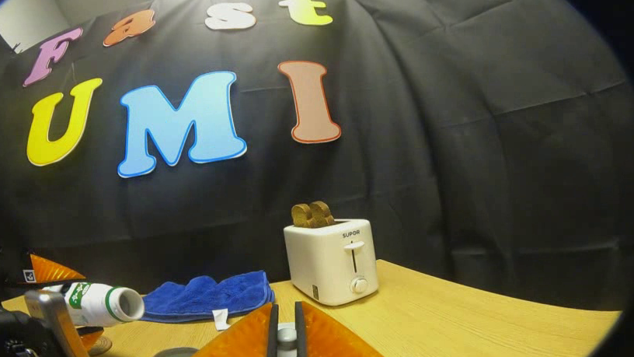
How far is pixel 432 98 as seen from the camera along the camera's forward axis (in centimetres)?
65.4

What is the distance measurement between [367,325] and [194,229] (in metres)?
0.49

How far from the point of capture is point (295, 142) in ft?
2.40

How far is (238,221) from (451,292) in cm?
53.9

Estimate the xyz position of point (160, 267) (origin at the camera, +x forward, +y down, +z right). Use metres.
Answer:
(0.525, 0.269, -0.413)

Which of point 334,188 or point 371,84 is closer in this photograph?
point 334,188

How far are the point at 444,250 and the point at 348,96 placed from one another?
64.6 centimetres

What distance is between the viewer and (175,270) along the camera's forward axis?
1.766 ft

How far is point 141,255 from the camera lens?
0.51 m

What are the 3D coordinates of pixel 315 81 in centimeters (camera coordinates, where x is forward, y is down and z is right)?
(81.4, -38.7, 0.6)

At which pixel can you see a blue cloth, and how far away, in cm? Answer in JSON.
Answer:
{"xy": [207, 295], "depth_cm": 40.8}

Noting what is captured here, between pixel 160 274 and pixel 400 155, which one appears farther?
pixel 400 155

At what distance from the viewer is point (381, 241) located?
72.1 centimetres

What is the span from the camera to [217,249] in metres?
0.59

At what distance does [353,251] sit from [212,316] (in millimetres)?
286

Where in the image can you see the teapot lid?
(286, 355)

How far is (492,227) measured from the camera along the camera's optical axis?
474mm

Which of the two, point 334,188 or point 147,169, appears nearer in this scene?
point 147,169

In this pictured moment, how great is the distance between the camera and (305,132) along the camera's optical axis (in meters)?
0.75

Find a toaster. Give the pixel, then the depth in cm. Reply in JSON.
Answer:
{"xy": [332, 261], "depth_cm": 40.5}
